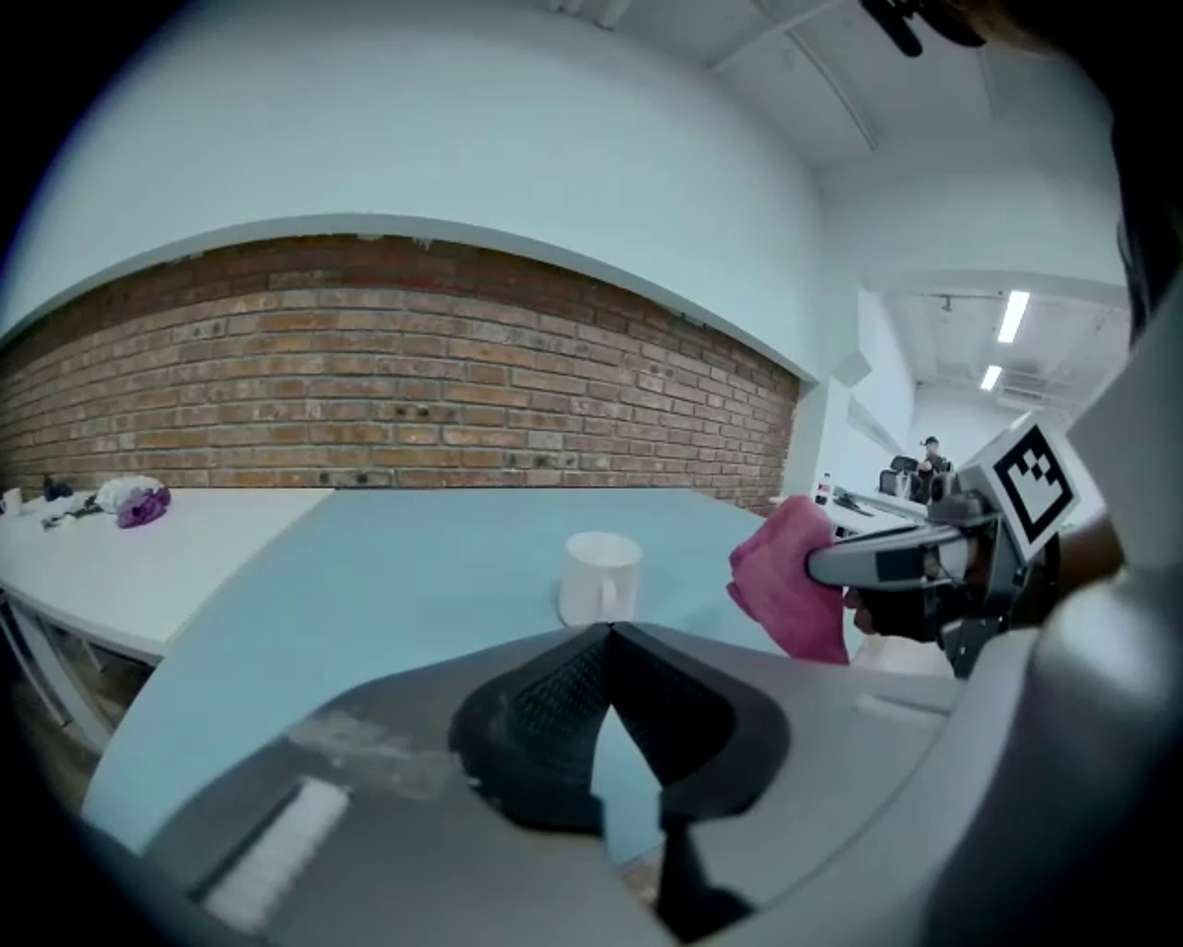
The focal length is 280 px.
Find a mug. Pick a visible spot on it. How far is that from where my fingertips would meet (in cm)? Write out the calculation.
Where the fingertips would meet: pixel (616, 610), depth ≈ 11.0 cm
Mug: pixel (601, 578), depth ≈ 26.1 cm
Ahead = object depth − fingertip depth = 26.1 − 11.0 = 15.1 cm
Right of the fingertips ≈ -0.4 cm
Down from the fingertips ≈ 3.9 cm
Total distance = √(ahead² + right² + down²) = √(15.1² + (-0.4)² + 3.9²) = 15.6 cm
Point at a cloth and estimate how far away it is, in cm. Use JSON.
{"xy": [790, 581], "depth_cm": 17.5}
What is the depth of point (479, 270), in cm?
61.4
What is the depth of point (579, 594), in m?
0.27
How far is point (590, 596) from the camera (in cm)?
26.8
